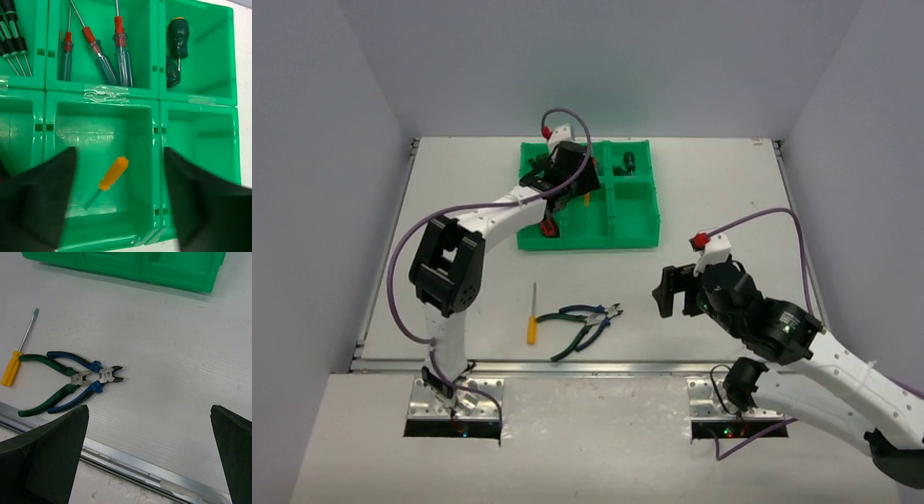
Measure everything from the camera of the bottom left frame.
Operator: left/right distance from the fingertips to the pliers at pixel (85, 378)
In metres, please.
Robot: 0.110 metres to the left.
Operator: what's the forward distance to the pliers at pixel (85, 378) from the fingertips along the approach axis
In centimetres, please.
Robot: About 16.0 centimetres.
